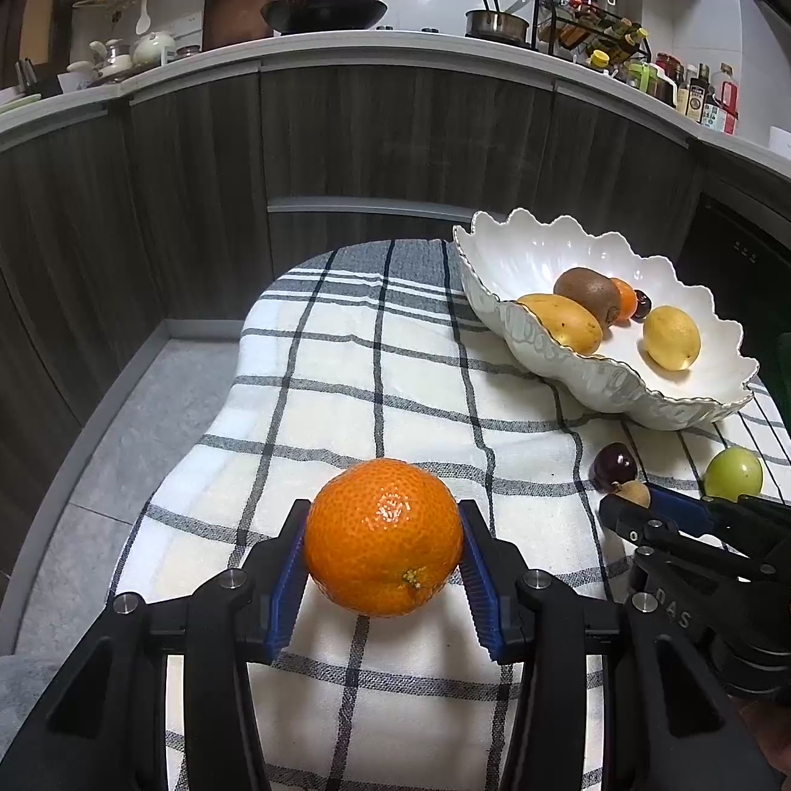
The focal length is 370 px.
How wide is the mandarin at (x=383, y=536) from the gripper's point of view in centimetres? Leave out the unit.
4.1
What depth does the camera see the mandarin at (x=383, y=536) at in centimetres? Leave out the unit.
8.3
What's the distance from my viewpoint to the white scalloped bowl at (x=518, y=257) in centimetres? Leave out the unit.
33.2
